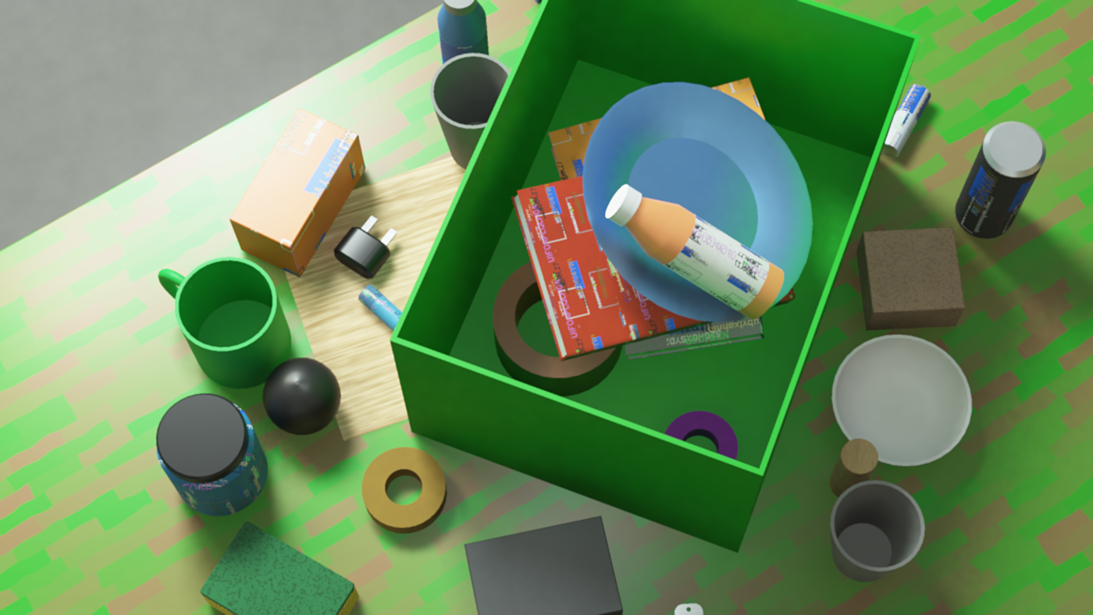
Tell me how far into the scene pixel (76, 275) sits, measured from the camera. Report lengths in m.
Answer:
1.71 m
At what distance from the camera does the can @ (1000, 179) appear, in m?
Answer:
1.60 m
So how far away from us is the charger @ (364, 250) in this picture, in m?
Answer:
1.69 m
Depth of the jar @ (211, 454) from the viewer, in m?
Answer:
1.53 m
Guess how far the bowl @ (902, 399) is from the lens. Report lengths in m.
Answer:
1.65 m
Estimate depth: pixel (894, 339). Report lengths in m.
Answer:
1.64 m
